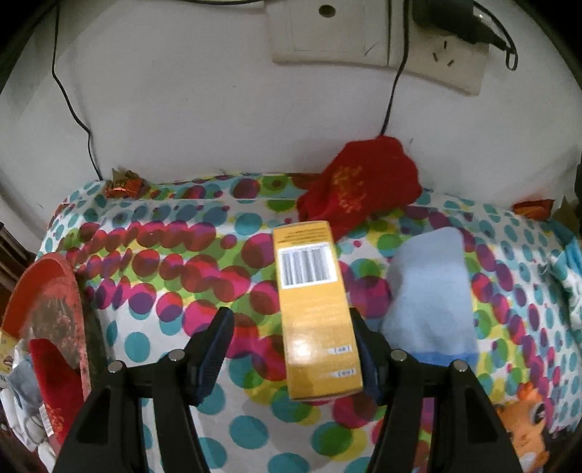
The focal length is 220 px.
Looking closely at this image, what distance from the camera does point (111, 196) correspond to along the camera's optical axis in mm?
234

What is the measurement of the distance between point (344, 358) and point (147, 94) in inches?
10.19

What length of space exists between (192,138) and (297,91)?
114mm

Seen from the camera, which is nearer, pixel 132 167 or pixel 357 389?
pixel 357 389

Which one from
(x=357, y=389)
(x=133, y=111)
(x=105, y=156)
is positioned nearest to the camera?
(x=357, y=389)

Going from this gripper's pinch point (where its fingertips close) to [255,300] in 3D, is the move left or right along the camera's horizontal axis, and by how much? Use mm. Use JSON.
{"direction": "left", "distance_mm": 22}

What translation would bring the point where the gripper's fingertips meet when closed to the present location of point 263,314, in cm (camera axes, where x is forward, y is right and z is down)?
(1.3, -1.6, 0.7)

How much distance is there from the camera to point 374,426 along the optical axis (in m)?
0.095

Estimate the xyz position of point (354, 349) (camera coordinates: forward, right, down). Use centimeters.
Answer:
(8.3, 2.8, 4.0)

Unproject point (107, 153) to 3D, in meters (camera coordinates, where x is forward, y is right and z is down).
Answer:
(0.205, -0.240, -0.130)

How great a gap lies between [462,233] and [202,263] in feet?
0.767

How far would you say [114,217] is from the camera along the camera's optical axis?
214 mm

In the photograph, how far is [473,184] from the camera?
0.170 metres

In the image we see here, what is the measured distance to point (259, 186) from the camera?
0.684 feet

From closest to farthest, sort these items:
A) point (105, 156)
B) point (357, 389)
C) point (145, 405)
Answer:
point (357, 389) < point (145, 405) < point (105, 156)

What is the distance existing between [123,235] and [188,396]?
0.688ft

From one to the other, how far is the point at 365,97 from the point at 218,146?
0.473ft

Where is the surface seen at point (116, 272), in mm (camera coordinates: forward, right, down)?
(172, -168, 21)

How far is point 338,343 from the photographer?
85 mm

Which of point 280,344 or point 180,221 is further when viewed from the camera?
point 180,221

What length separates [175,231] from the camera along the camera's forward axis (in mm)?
191

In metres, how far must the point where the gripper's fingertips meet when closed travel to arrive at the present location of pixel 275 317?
0.016

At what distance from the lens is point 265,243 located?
6.86 inches

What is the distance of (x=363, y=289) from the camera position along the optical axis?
14.6 cm

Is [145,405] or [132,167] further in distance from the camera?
[132,167]

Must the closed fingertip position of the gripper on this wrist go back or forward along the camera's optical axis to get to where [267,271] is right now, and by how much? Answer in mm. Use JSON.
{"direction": "forward", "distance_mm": 30}

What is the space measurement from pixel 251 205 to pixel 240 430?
0.588 ft
